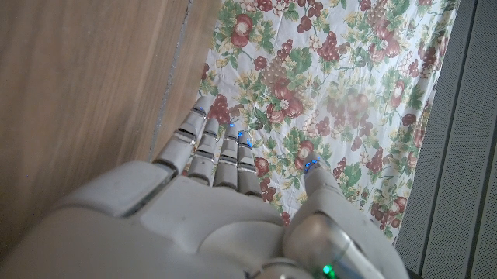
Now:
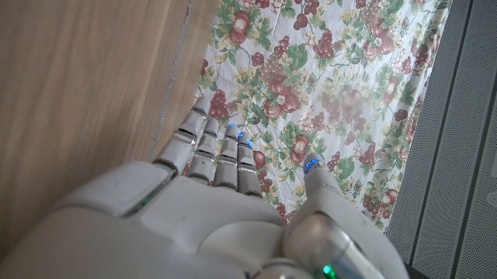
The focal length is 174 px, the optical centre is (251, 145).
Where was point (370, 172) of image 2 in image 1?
[378, 179]
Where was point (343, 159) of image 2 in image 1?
[349, 165]
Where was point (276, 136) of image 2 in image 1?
[280, 142]
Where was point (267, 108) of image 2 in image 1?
[270, 113]
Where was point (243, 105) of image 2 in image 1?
[245, 110]
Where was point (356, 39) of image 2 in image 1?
[361, 41]
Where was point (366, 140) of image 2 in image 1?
[374, 146]
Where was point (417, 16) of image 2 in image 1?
[424, 18]
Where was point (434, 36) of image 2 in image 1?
[442, 38]
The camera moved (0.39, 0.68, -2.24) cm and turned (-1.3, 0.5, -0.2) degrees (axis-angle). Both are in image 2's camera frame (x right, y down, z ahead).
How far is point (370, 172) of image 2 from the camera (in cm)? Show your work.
In image 1: (378, 179)
Lens distortion: small
Without the rotation = (378, 179) rotated by (1.3, -0.5, 0.2) degrees = (375, 175)
Parallax in x = 375 - 370 = 5 px, too small to triangulate
Depth: about 69.1 cm
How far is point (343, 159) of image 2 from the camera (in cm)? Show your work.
In image 1: (349, 165)
Lens distortion: small
Without the rotation = (349, 165) rotated by (1.3, -0.5, 0.2) degrees = (347, 161)
Parallax in x = 347 - 343 = 4 px, too small to triangulate
Depth: about 65.8 cm
